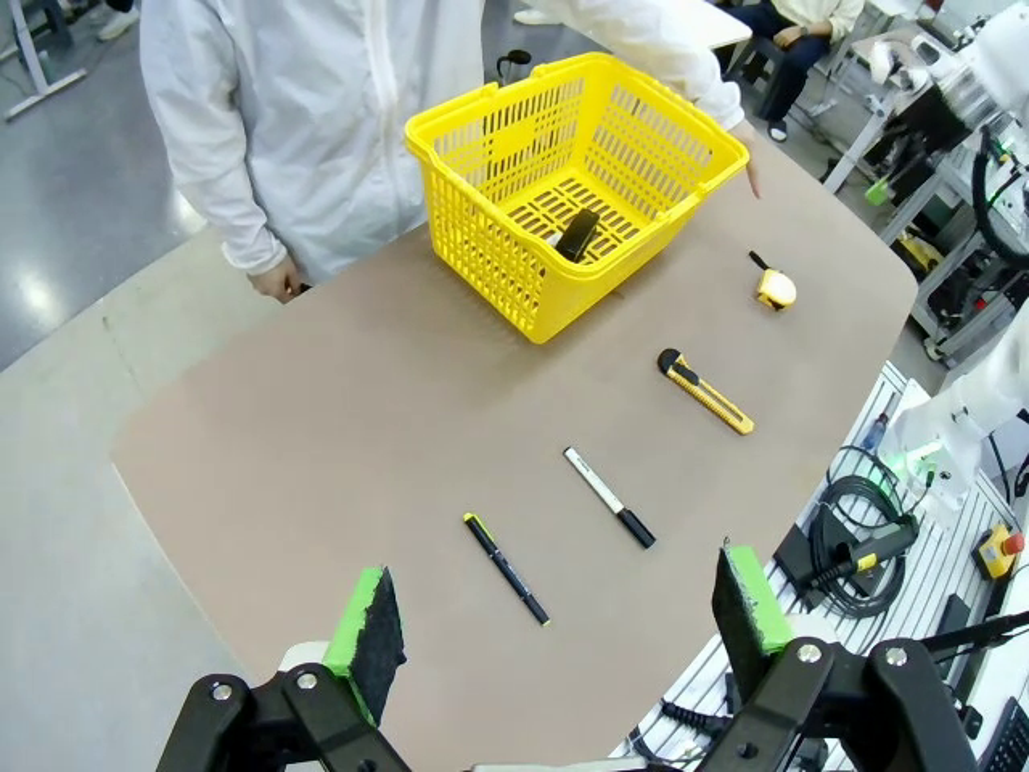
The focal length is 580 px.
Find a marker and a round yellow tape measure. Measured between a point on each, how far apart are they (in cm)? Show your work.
Marker: pixel (619, 510), depth ~ 59.4 cm
Round yellow tape measure: pixel (777, 290), depth ~ 76.5 cm
Difference across the image ~ 37.8 cm
Depth difference = 76.5 - 59.4 = 17.1 cm
Distance = sqrt(difference across the image**2 + depth difference**2) = sqrt(37.8**2 + 17.1**2) = 41.5 cm
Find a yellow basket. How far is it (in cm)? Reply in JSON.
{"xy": [587, 135], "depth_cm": 77.0}
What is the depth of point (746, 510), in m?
0.63
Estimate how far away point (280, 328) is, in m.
0.63
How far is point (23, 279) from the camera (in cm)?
153.5
